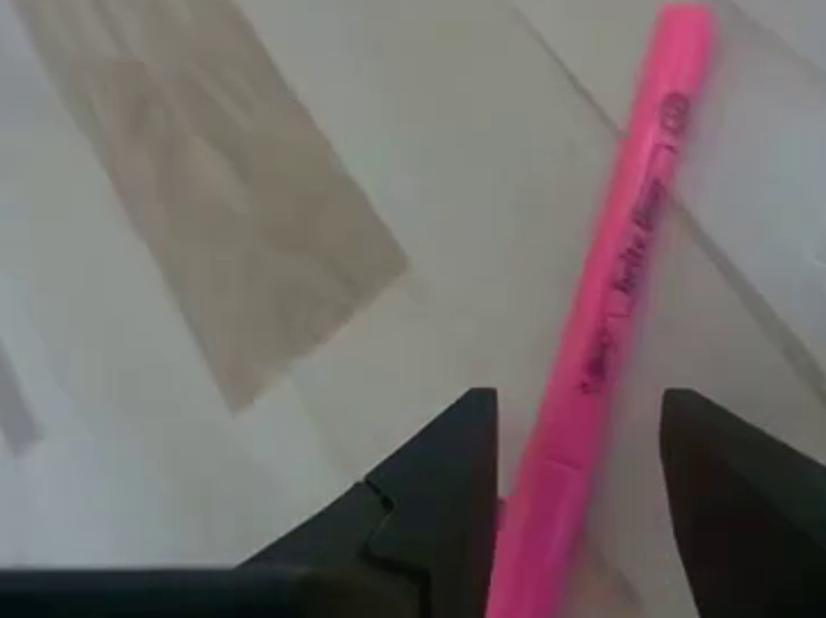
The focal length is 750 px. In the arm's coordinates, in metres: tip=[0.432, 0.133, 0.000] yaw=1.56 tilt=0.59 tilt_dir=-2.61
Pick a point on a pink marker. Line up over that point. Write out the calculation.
Pink marker: at (614, 283)
Going straight down, the gripper lands at: (595, 417)
Error right in the image ≈ 0.004 m
Error up in the image ≈ 0.021 m
Image right, in the arm's axes = (cos(yaw), sin(yaw)) = (cos(1.56), sin(1.56)) = (0.011, 1.000)
Image up, in the arm's axes = (-sin(yaw), cos(yaw)) = (-1.000, 0.011)
Move = error right · image right + error up · image up = 0.004 · (0.011, 1.000) + 0.021 · (-1.000, 0.011) = (-0.021, 0.004) m
Goal = tip + move = (0.432, 0.133) + (-0.021, 0.004) = (0.411, 0.137) m
Length of the move = √((-0.021)² + 0.004²) = 0.021 m
Lined up already (within 0.02 m)? 0.021 ≥ 0.02, so no
